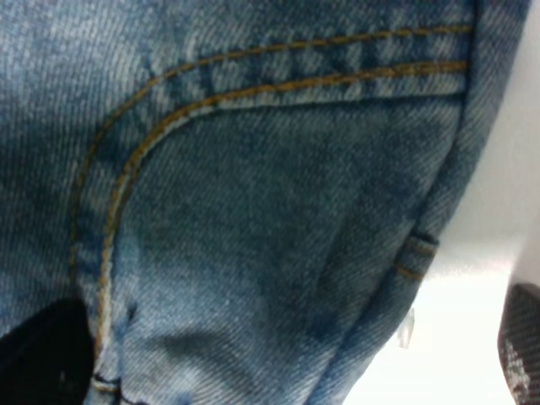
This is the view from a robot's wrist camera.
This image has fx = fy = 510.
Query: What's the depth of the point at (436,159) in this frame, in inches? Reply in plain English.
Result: The estimated depth of the point at (436,159) from the camera is 3.9 in.
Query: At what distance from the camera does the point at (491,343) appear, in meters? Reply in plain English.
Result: The point at (491,343) appears at a camera distance of 0.113 m.
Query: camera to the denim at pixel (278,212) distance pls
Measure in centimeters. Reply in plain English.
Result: Relative to the camera, the denim at pixel (278,212) sits at a depth of 10.2 cm.
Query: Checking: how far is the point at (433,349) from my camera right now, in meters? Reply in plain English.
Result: The estimated depth of the point at (433,349) from the camera is 0.115 m.
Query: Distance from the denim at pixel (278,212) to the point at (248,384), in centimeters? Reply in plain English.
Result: The segment joining the point at (248,384) and the denim at pixel (278,212) has a length of 3.6 cm.
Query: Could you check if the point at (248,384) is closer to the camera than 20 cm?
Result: Yes.
